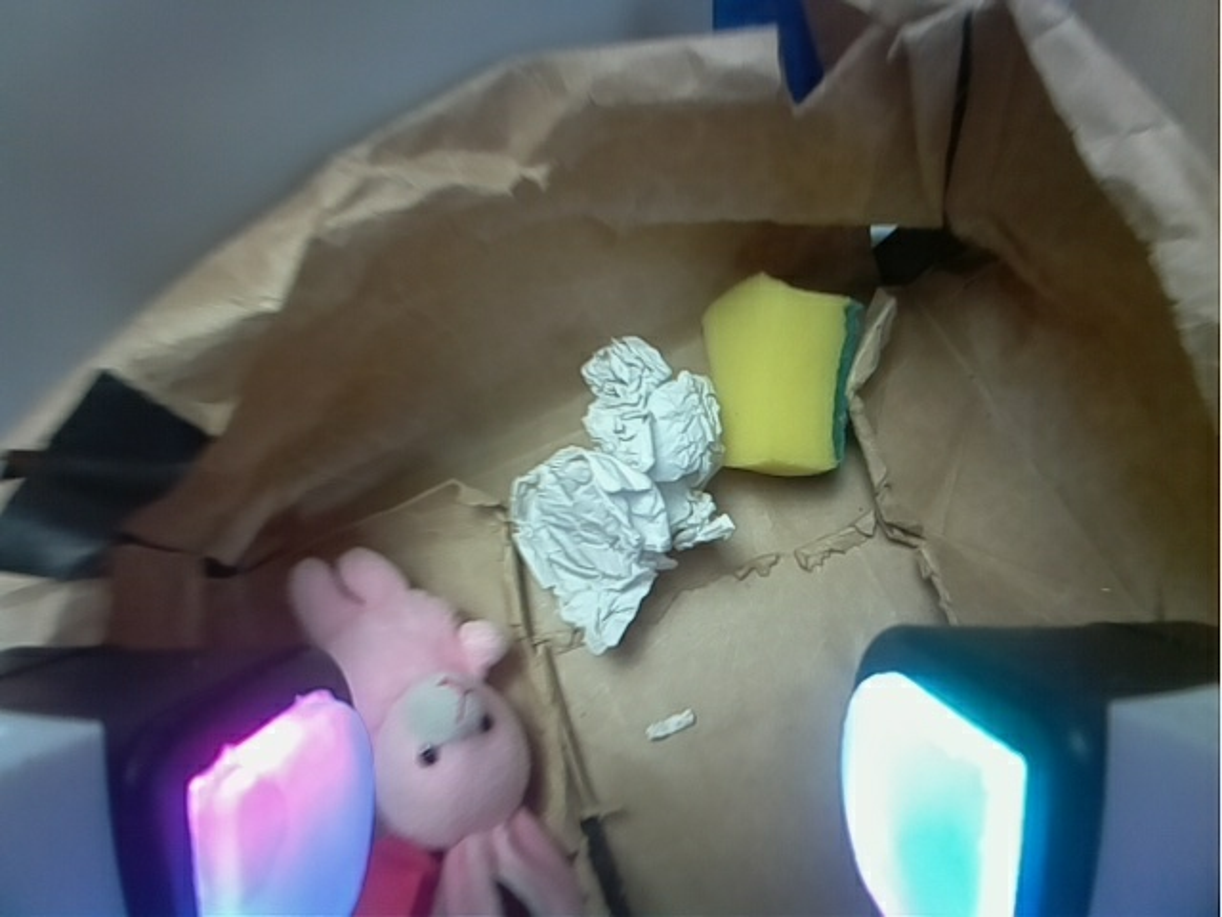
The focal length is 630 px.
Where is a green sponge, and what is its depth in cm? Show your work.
Position in the image: (776, 375)
Edge pixels: (761, 471), (787, 285)
Size in pixels = sqrt((787 - 761)^2 + (471 - 285)^2) = 188 px
True size: about 5.1 cm
Depth = focal length * true size / size in pixels = 630 * 5.1 / 188 = 17.1 cm
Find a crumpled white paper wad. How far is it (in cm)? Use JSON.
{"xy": [623, 484], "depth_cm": 14.1}
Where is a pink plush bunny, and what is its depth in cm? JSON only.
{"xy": [445, 738], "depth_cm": 14.0}
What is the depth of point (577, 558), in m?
0.168
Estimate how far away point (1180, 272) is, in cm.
8.9
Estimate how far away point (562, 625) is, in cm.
17.9
